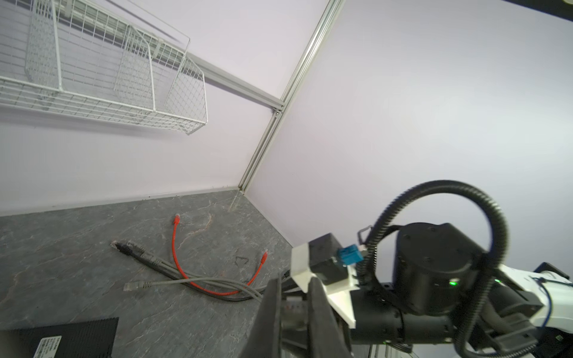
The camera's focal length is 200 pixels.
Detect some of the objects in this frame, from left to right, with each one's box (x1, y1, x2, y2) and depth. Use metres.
1. black cable: [114, 243, 252, 302]; 0.436 m
2. black cable: [387, 343, 413, 354]; 0.213 m

